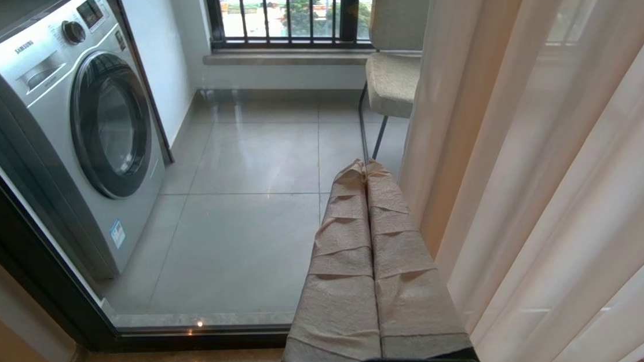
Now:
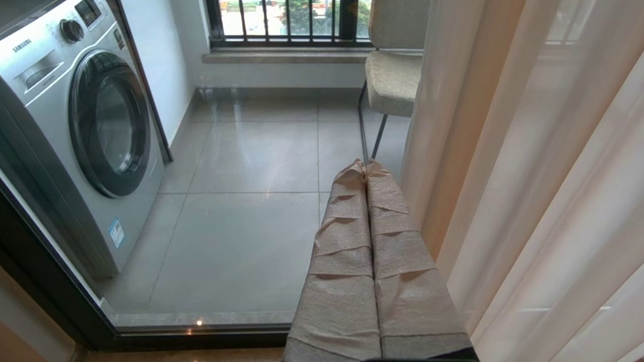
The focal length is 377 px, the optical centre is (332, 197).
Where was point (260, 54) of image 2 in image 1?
[261, 56]
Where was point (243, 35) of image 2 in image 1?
[244, 36]
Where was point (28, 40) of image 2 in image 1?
[30, 42]
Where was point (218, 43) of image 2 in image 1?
[219, 45]
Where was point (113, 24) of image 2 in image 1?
[115, 26]
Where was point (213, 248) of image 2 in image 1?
[214, 249]
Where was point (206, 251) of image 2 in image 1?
[207, 251]
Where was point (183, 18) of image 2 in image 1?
[184, 20]
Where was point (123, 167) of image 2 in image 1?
[124, 168]
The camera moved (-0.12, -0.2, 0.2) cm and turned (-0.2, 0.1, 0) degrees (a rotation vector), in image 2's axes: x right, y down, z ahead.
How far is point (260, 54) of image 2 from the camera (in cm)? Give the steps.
In image 1: (261, 56)
Lens distortion: small
With the camera's turn undone = (261, 56) rotated by (0.2, -0.1, 0) degrees = (260, 54)
Shift in x = 260 − 260 = 0 px, too small to triangulate
Estimated depth ≈ 187.8 cm
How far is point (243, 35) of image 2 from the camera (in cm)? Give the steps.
In image 1: (244, 36)
Lens distortion: small
With the camera's turn undone = (244, 36) rotated by (0.2, -0.1, 0) degrees = (243, 34)
Shift in y = 34 − 35 = -1 px, too small to triangulate
Estimated depth ≈ 189.5 cm
